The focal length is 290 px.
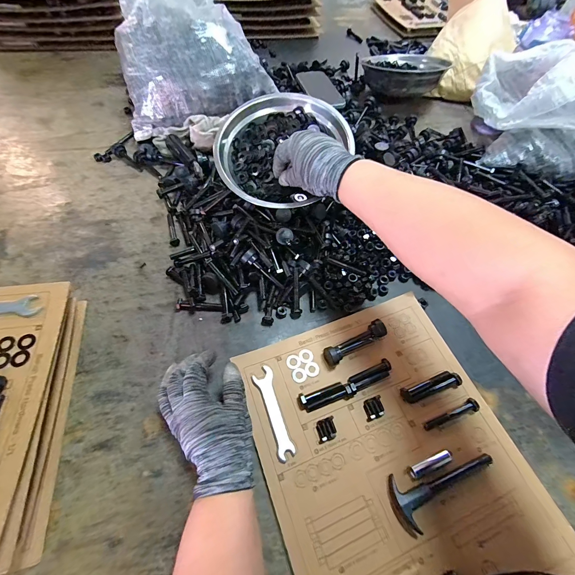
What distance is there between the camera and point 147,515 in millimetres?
323

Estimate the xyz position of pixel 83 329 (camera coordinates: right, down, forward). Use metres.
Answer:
(-0.297, 0.060, 0.423)

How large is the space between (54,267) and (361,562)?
583mm

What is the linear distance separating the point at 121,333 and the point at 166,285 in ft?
0.31

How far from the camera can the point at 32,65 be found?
0.80 metres

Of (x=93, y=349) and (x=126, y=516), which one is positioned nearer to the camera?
(x=126, y=516)

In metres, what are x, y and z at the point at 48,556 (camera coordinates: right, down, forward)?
(-0.246, 0.277, 0.300)

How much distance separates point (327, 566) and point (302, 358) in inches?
8.65

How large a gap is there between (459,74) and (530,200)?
0.48m

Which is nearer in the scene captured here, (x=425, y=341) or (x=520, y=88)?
(x=425, y=341)

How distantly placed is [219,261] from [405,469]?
37.5 cm

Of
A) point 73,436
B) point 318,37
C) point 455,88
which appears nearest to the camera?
point 73,436

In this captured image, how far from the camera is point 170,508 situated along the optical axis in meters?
0.33

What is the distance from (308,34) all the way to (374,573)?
1280 mm

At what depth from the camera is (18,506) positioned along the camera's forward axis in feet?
0.92

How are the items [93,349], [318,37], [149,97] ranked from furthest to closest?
[318,37] → [149,97] → [93,349]

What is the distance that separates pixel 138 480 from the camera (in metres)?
0.34

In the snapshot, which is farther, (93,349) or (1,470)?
(93,349)

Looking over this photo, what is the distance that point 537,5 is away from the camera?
41.98 inches

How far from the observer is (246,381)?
0.39 m

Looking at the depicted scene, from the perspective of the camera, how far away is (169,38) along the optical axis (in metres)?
0.53

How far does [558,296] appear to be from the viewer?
20.4 cm

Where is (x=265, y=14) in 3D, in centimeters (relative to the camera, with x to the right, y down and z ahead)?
(-6.5, -82.7, 88.2)
